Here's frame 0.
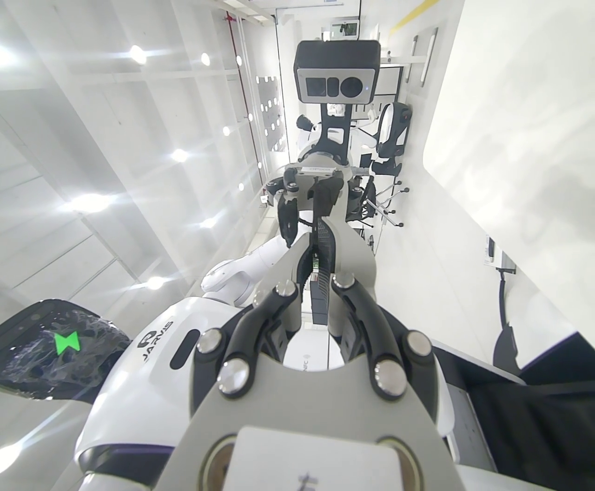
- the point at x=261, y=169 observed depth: 767 cm
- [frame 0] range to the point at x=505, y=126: 32 cm
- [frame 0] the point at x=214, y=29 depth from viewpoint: 547 cm
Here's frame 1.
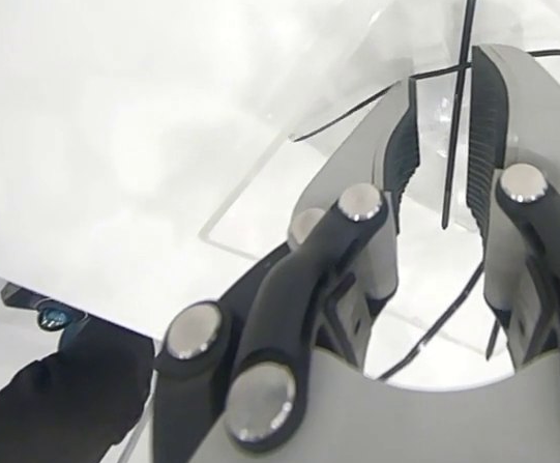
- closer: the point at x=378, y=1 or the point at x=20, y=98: The point at x=378, y=1
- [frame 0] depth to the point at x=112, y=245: 407 cm
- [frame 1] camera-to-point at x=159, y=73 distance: 15 cm
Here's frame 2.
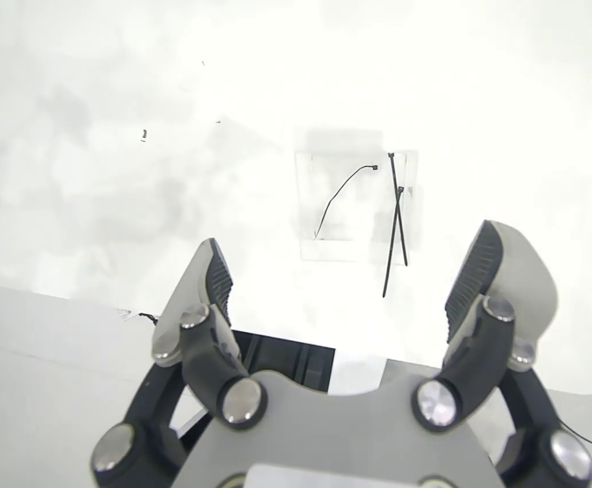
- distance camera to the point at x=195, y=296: 10 cm
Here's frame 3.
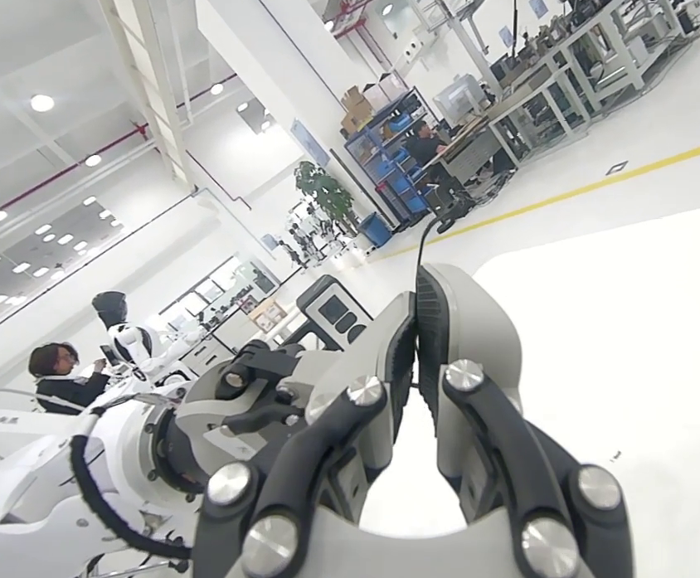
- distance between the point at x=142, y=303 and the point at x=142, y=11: 402 cm
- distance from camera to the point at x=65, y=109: 601 cm
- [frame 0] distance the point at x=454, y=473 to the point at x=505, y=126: 44 cm
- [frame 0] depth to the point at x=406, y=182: 268 cm
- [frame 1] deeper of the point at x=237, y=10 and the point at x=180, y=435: The point at x=237, y=10
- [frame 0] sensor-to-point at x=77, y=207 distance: 359 cm
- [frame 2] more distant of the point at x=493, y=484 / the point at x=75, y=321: The point at x=75, y=321
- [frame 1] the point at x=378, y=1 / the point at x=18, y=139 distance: 12 cm
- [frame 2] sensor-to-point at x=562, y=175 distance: 17 cm
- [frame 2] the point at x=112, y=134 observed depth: 28 cm
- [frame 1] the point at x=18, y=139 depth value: 18 cm
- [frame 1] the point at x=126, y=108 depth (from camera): 16 cm
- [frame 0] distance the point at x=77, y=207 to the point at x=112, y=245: 86 cm
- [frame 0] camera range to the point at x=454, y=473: 4 cm
